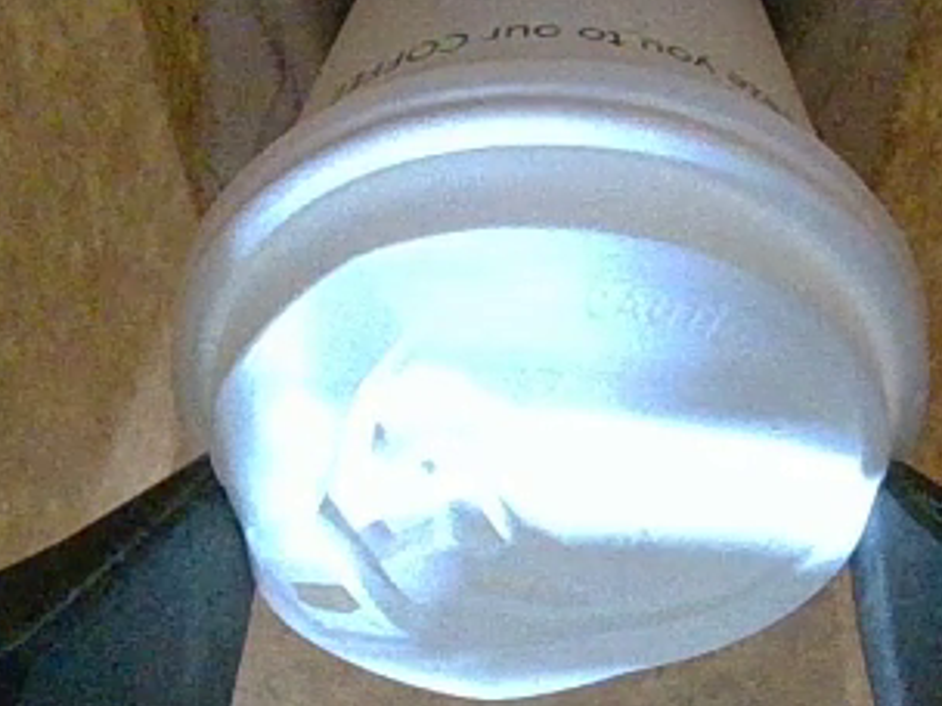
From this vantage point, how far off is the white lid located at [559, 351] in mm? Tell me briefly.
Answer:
The white lid located at [559, 351] sits about 107 mm away.
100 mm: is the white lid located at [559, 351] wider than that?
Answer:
No.
